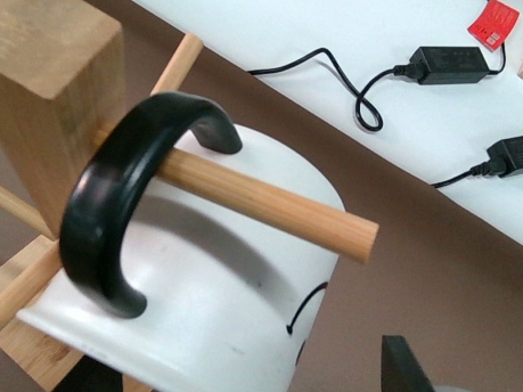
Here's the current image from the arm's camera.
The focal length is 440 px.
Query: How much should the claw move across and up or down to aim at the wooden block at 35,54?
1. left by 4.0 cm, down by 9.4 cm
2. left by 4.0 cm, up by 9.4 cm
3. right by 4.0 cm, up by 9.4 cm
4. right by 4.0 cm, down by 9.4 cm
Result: 2
